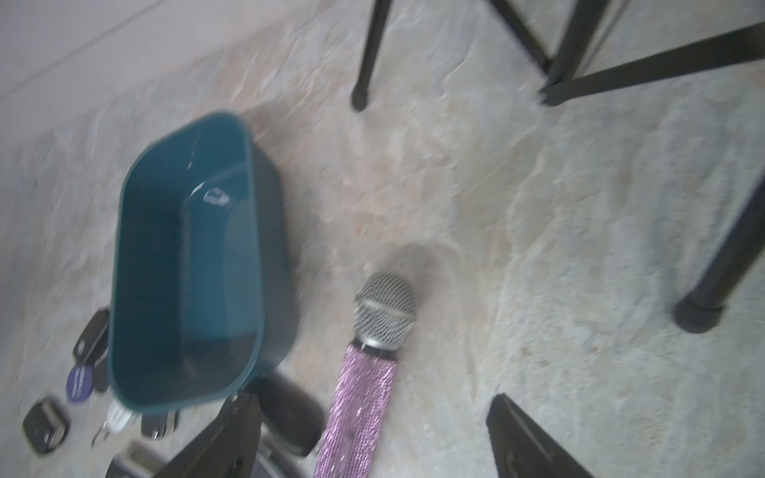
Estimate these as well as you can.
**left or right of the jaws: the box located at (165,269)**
left

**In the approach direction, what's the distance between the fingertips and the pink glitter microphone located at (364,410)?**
6.0 cm

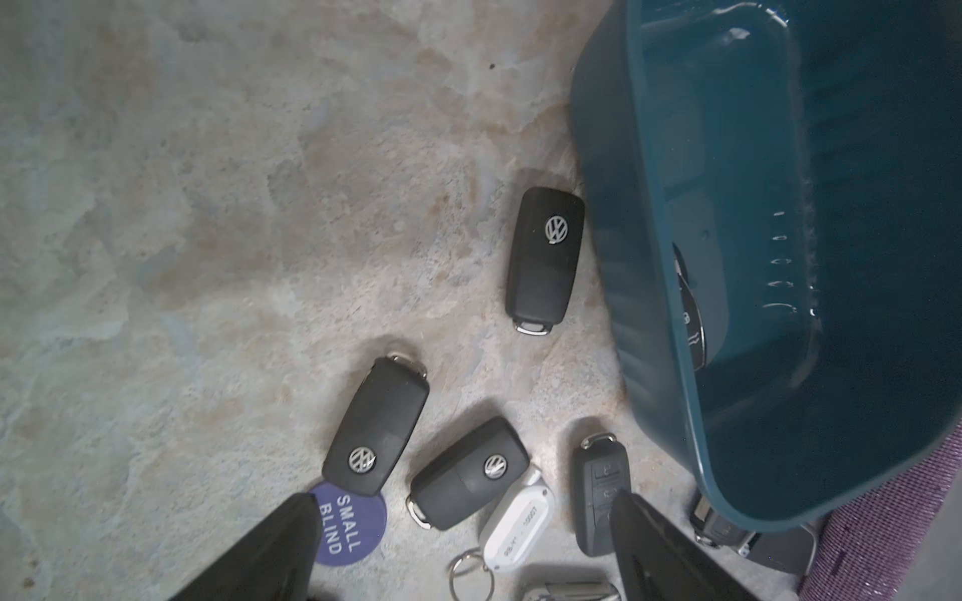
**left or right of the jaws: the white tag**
right

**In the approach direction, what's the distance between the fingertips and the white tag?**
5.6 cm

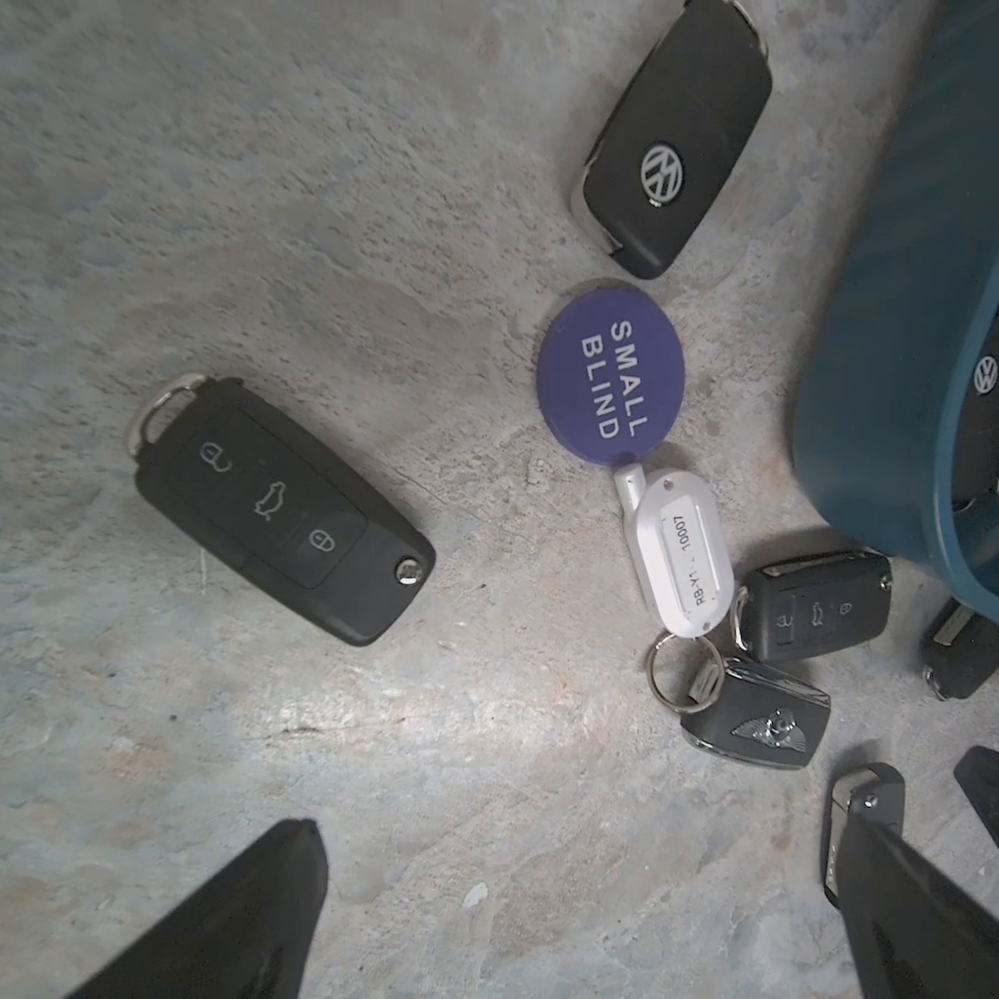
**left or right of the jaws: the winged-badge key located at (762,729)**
right

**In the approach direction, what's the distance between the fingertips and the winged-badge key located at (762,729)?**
8.2 cm

